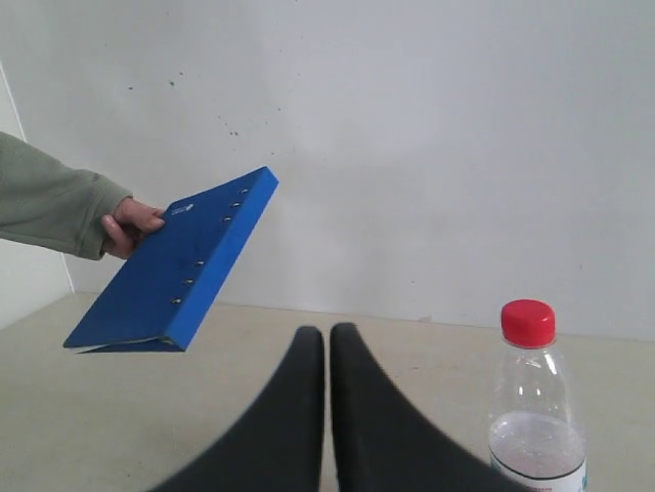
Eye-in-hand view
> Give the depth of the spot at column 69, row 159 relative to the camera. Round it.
40 inches
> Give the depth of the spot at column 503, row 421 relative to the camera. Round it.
13 inches
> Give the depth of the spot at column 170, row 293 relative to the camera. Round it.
15 inches
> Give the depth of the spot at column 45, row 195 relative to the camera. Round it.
20 inches
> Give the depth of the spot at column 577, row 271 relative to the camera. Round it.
26 inches
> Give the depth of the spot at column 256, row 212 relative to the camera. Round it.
17 inches
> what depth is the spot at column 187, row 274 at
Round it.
15 inches
